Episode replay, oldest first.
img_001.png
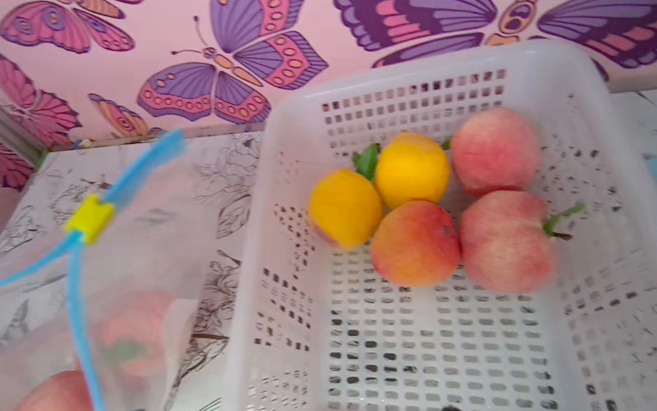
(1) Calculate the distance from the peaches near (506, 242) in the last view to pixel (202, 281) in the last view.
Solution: Measured in 3D, the distance from the peaches near (506, 242) in the last view to pixel (202, 281) in the last view is 30.8 centimeters.
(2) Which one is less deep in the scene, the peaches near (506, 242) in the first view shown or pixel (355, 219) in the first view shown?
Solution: Of the peaches near (506, 242) in the first view shown and pixel (355, 219) in the first view shown, the shallower in depth is the peaches near (506, 242) in the first view shown.
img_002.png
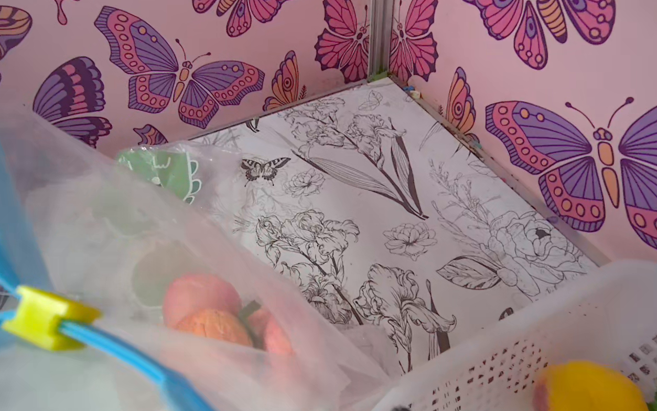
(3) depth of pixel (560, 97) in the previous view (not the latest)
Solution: The distance between the lens and pixel (560, 97) in the previous view (not the latest) is 32.5 centimeters.
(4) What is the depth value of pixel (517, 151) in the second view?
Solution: Pixel (517, 151) in the second view appears at a camera distance of 54.3 centimeters.
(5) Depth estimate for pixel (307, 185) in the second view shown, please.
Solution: The depth of pixel (307, 185) in the second view shown is 54.5 centimeters.
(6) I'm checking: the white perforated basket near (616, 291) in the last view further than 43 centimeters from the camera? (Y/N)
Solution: N
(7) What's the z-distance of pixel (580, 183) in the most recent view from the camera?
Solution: The distance between the camera and pixel (580, 183) in the most recent view comes out to 47.0 centimeters.
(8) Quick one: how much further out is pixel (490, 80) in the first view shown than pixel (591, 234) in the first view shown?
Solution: The front-to-back separation from pixel (591, 234) in the first view shown back to pixel (490, 80) in the first view shown is 6.0 centimeters.
